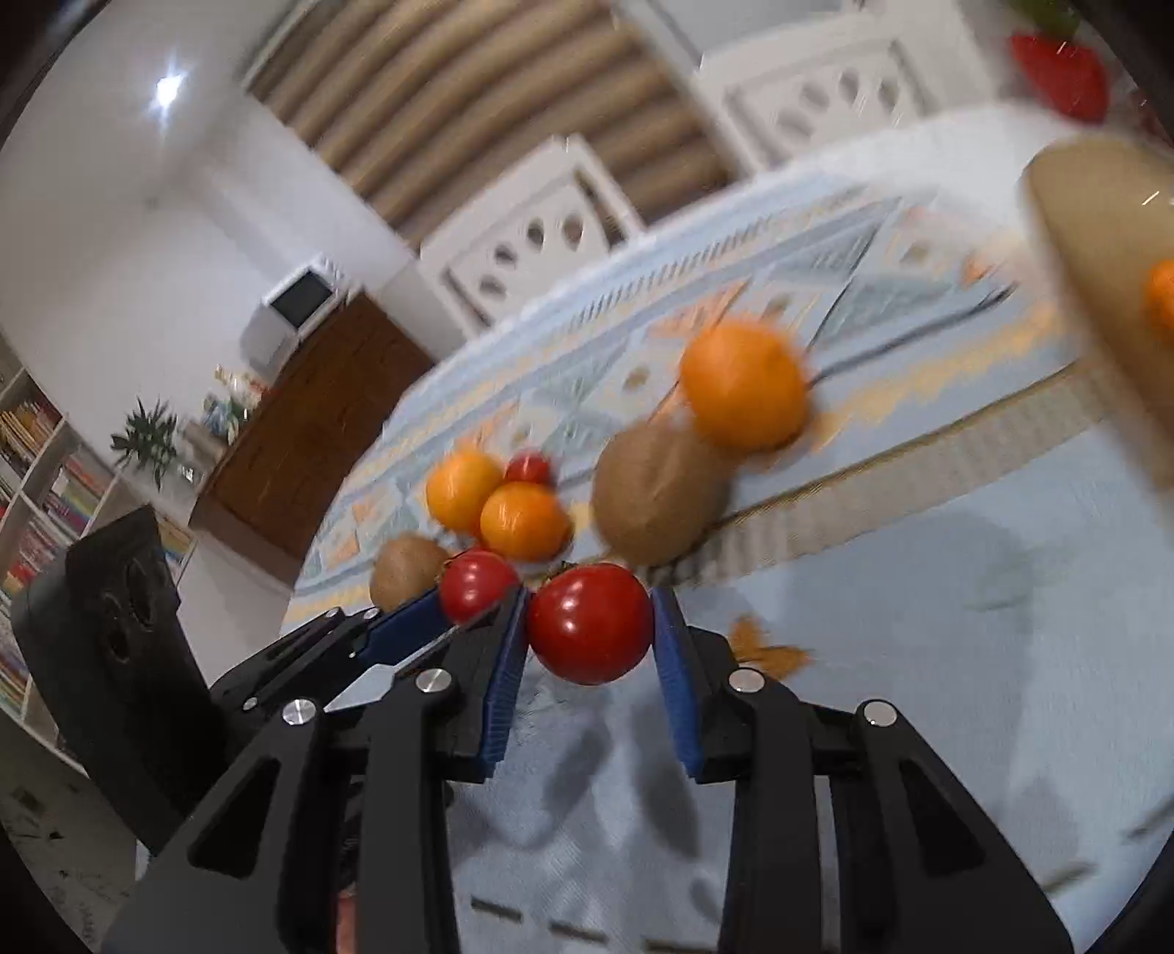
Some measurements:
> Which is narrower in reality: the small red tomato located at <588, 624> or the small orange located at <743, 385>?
small red tomato
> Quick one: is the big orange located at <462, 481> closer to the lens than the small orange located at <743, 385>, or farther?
farther
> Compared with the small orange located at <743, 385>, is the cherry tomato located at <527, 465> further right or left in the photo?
left
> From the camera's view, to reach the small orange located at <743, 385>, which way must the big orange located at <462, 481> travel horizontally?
right
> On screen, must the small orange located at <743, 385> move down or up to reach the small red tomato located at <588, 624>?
down
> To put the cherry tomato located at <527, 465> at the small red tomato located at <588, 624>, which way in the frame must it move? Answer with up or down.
down
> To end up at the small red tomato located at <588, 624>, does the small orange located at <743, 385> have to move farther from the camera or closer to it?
closer
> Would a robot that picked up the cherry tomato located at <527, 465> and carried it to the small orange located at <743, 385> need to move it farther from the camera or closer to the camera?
closer
